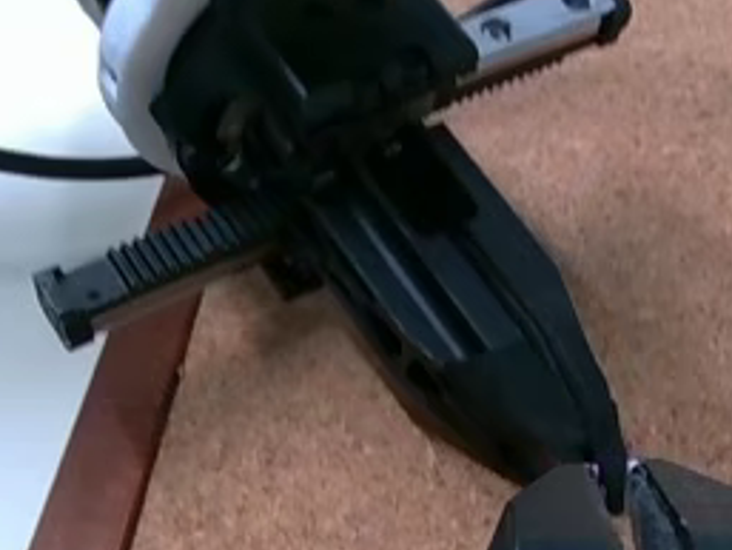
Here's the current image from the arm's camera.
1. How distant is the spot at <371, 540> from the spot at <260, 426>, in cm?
3.8 centimetres
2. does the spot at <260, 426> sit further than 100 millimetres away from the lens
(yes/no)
yes
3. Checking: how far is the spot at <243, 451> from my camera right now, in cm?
21.2 centimetres
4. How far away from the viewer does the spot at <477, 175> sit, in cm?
20.3 centimetres
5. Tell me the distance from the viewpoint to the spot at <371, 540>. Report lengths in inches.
7.5 inches
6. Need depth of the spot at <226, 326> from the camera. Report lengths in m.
0.243 metres
